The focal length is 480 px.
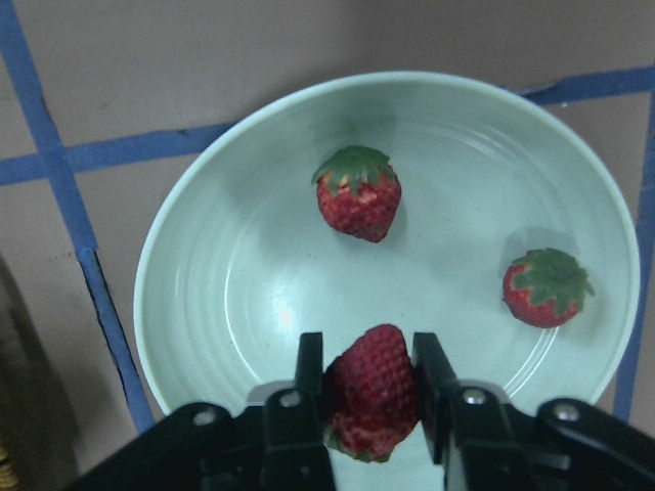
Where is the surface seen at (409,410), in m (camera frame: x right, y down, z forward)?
(0.021, 0.047, 0.134)

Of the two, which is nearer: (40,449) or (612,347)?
(612,347)

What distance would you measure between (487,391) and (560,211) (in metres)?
0.109

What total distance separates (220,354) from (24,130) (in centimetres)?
11.6

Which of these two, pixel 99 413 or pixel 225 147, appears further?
pixel 99 413

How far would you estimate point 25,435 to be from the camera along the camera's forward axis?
0.227m

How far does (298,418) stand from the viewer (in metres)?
0.098

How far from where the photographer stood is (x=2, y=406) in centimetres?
22.0

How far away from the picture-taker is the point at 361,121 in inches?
6.76

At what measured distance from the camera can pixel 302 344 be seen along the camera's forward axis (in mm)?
141

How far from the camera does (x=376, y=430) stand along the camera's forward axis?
5.13 inches

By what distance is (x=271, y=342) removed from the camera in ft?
0.694

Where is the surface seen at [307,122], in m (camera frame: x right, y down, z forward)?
(-0.010, -0.042, 0.166)

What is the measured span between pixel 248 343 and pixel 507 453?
14.2 centimetres

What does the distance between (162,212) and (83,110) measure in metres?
0.050

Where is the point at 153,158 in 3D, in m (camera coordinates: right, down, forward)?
(-0.070, -0.033, 0.183)

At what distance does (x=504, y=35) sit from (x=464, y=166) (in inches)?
1.93

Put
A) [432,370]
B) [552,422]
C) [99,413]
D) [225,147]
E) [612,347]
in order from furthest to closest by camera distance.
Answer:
[99,413] → [612,347] → [225,147] → [432,370] → [552,422]

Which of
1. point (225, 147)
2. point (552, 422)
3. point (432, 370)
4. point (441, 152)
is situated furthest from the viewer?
point (441, 152)

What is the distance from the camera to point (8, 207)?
18.6 cm

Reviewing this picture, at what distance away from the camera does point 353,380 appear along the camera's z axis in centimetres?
13.5

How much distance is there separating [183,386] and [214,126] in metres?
0.109

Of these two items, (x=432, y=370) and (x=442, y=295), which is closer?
(x=432, y=370)
